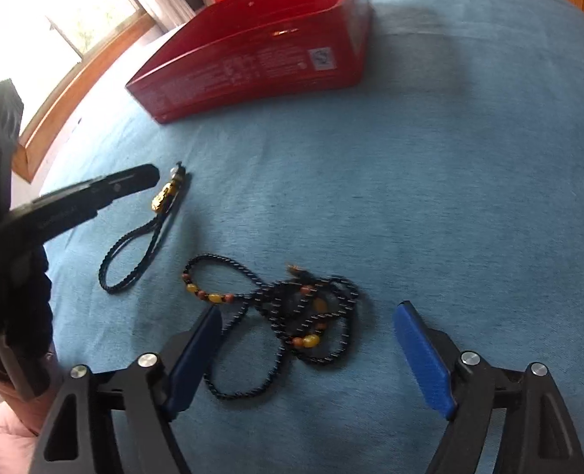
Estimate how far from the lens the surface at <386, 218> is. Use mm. 133 mm.
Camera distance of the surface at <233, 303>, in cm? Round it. 15 cm.
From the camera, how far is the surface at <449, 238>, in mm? 116 mm.
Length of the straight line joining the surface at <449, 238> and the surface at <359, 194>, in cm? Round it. 6 cm.
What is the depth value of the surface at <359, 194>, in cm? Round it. 14 cm.
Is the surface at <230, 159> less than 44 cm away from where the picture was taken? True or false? True.
